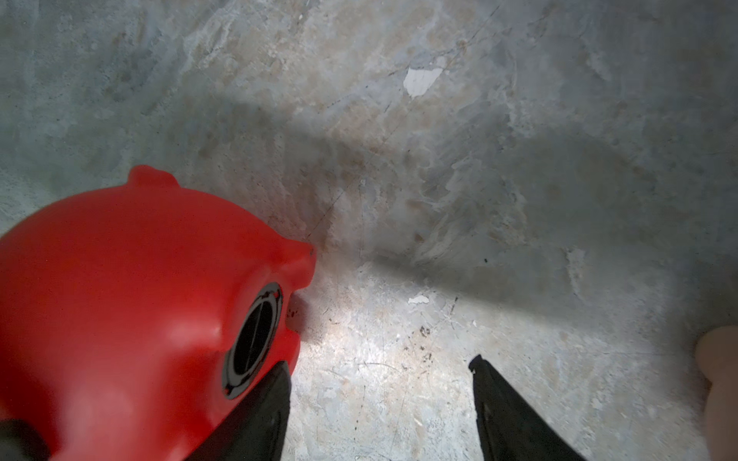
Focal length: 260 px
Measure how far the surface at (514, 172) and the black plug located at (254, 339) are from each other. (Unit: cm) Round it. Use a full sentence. The distance of the surface at (514, 172) from the black plug located at (254, 339) is about 15 cm.
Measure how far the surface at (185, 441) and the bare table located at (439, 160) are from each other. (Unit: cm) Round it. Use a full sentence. The distance of the surface at (185, 441) from the bare table located at (439, 160) is about 15 cm.
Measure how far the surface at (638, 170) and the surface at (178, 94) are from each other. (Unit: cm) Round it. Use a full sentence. The distance of the surface at (638, 170) from the surface at (178, 94) is about 27 cm.
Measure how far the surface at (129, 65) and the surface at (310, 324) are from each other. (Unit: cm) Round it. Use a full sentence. The distance of the surface at (129, 65) from the surface at (310, 324) is about 20 cm.
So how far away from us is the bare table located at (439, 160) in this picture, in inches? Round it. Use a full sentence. From the viewpoint of this photo, the bare table located at (439, 160) is 6 in away.
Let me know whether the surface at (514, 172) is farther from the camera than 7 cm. Yes
